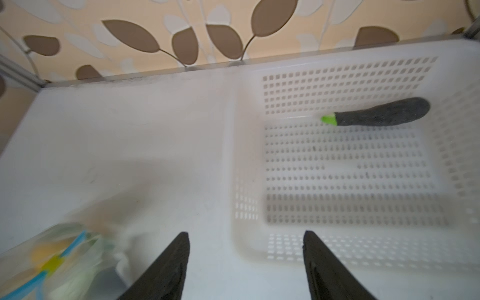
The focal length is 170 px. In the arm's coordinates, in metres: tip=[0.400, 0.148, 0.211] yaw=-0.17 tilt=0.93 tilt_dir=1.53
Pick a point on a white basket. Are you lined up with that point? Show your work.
White basket: at (237, 156)
Going straight down, the gripper lands at: (266, 234)
Error right in the picture ≈ -0.028 m
Error up in the picture ≈ 0.094 m
Picture right, in the arm's axes = (cos(yaw), sin(yaw)) = (cos(-0.17), sin(-0.17)) = (0.986, -0.169)
Picture up, in the arm's axes = (-sin(yaw), cos(yaw)) = (0.169, 0.986)
Move = error right × picture right + error up × picture up = -0.028 × (0.986, -0.169) + 0.094 × (0.169, 0.986) = (-0.012, 0.097) m
Target = tip + move = (0.400, 0.148) + (-0.012, 0.097) = (0.388, 0.245) m
Distance to move = √((-0.012)² + 0.097²) = 0.098 m
Lined up (within 0.02 m)? 0.098 ≥ 0.02, so no
